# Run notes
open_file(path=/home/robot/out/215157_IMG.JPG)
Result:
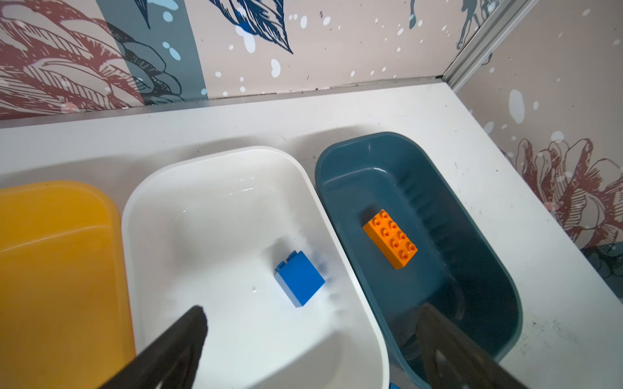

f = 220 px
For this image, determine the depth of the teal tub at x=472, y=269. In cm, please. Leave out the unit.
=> 26.3
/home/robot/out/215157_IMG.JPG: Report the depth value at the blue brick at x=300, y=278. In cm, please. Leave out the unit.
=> 21.5
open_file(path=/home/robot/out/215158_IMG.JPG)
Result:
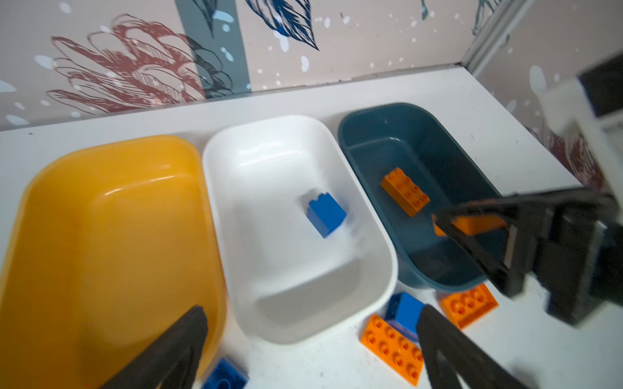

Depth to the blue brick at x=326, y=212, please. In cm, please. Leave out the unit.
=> 27.1
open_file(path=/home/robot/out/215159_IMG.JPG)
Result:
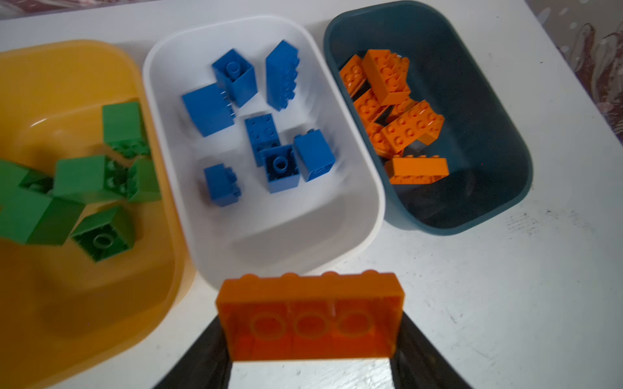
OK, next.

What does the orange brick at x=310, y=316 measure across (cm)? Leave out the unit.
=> 3.1
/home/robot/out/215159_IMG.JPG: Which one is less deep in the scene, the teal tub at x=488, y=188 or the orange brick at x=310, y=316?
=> orange brick
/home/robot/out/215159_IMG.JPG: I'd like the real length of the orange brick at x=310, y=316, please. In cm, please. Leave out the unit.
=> 6.5
